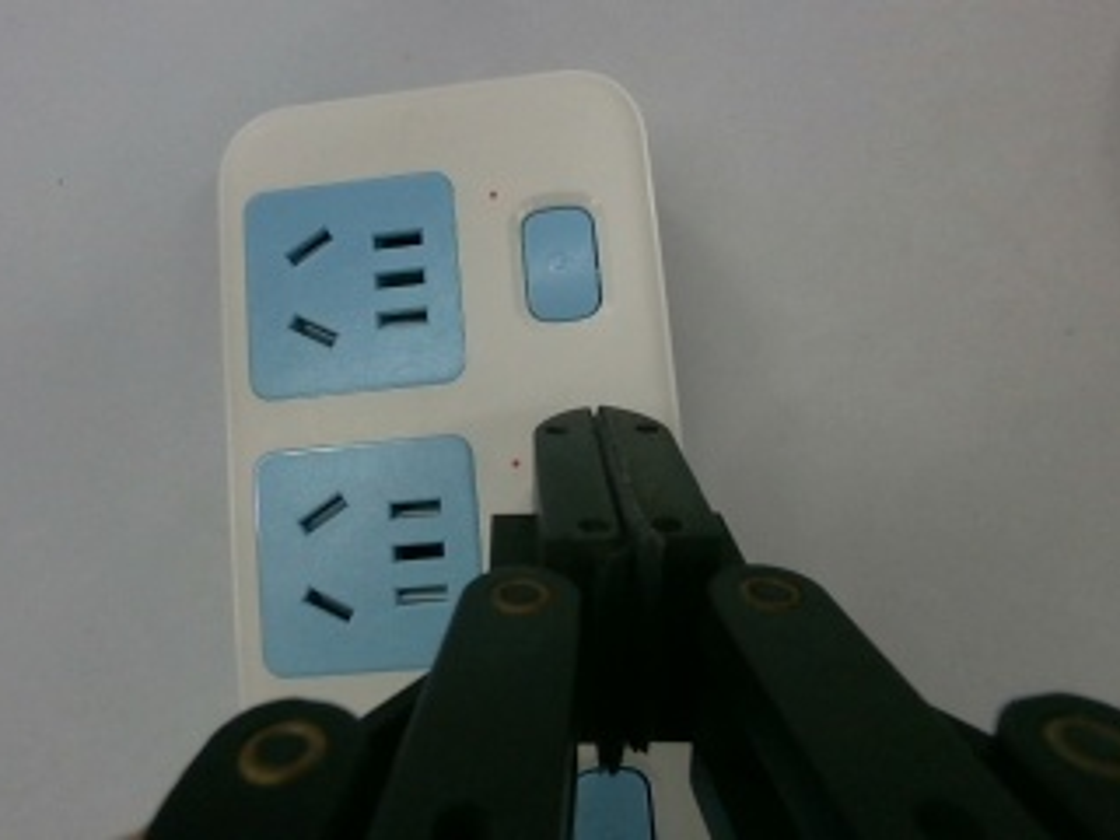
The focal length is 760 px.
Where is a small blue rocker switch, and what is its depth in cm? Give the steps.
Location: (558, 264)
Opposite edges: (561, 208), (561, 320)
Apparent size = 320 - 208 = 112 px
Actual size ≈ 1.8 cm
Distance = focal length × actual size / apparent size = 760 × 1.8 / 112 = 12.2 cm
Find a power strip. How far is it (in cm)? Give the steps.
Location: (442, 376)
Opposite edges: (230, 406), (670, 380)
Apparent size = √((670 - 230)² + (406 - 380)²) = 441 px
Actual size ≈ 6.8 cm
Distance = focal length × actual size / apparent size = 760 × 6.8 / 441 = 11.7 cm
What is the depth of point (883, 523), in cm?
13.6
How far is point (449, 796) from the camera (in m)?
0.050
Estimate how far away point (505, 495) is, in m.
0.114
